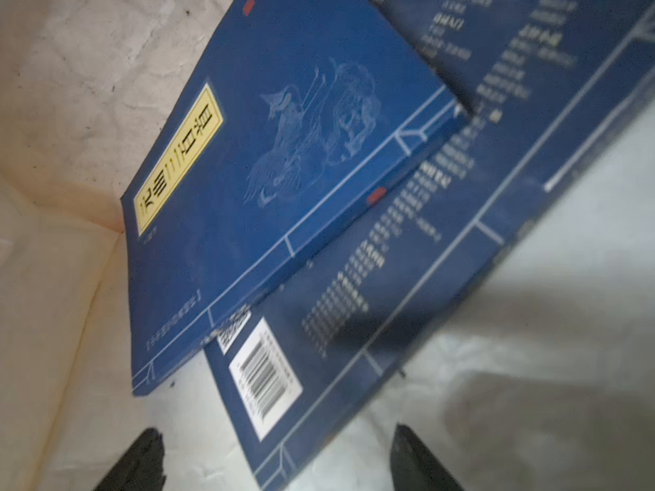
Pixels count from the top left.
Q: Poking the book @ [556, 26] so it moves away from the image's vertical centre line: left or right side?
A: left
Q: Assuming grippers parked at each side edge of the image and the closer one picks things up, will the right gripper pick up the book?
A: yes
